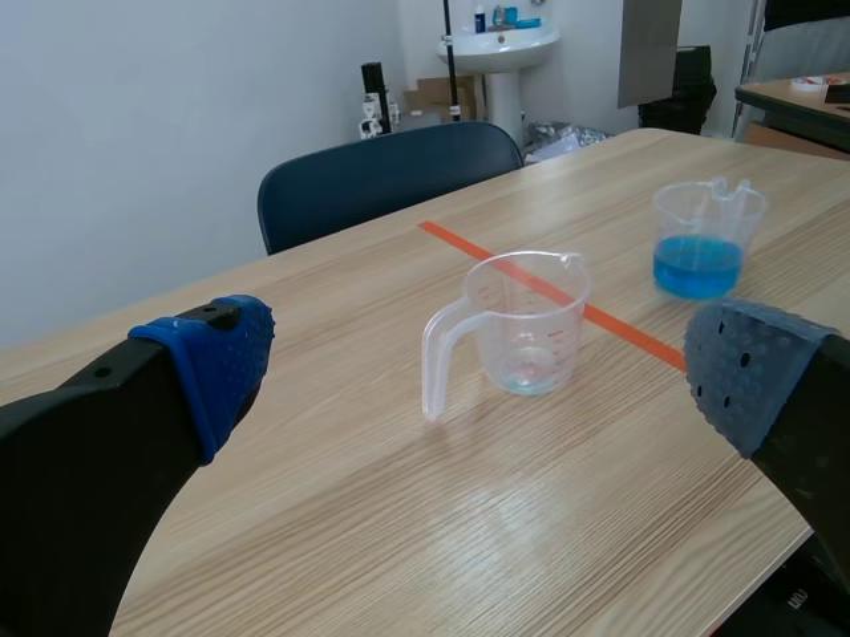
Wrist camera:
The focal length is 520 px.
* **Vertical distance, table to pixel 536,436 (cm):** 0.0
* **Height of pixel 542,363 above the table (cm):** 4.1
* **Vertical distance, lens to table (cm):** 28.7
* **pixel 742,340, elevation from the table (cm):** 22.7
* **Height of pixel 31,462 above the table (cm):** 24.8
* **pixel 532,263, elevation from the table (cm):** 8.2
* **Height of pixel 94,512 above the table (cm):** 23.6
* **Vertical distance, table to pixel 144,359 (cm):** 24.5
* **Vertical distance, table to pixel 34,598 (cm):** 23.5
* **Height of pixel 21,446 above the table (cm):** 25.1
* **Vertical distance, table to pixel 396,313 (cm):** 0.0
